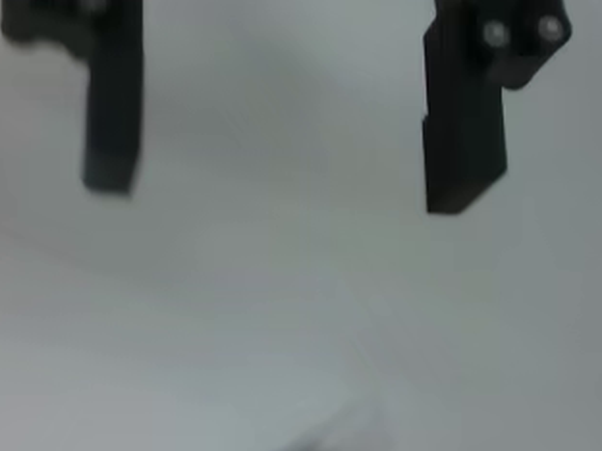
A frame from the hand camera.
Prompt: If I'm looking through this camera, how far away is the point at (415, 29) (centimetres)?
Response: Estimated at 33.6 centimetres.

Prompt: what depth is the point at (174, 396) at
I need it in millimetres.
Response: I'd say 282 millimetres.

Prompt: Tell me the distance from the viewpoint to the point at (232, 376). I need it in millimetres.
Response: Its depth is about 287 millimetres.

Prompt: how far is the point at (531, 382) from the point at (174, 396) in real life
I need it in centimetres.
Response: 9.3 centimetres or so.

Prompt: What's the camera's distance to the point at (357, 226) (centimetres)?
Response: Roughly 30.9 centimetres.

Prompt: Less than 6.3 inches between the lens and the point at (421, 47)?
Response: No

